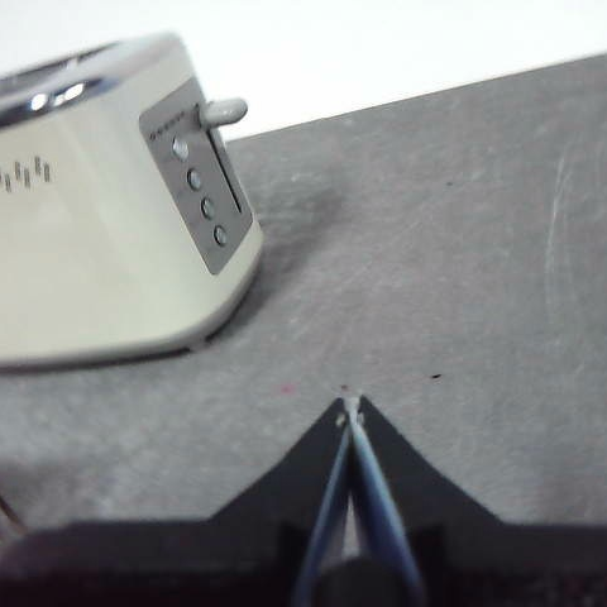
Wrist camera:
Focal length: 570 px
Prompt: How far does the hand have to reach forward to get level with the toaster? Use a full sentence.
Response: The forward distance from the fingertips along the gripper's pointing direction to the toaster is 0.219 metres.

Prompt: Left of the end effector or right of it, where's the button? Use a full sentence.
Response: The button is positioned to the gripper's left.

Prompt: Looking at the image, how far left or right of the fingertips is the toaster? Use a full sentence.
Response: Measured left/right from the fingertips, the toaster sits 0.167 metres to the left.

Prompt: Which vertical way does the arm shift, in its camera's picture, to aim straight at the button? Use a full sentence.
Response: Going by the hand-eye camera, the hand must shift toward the button up.

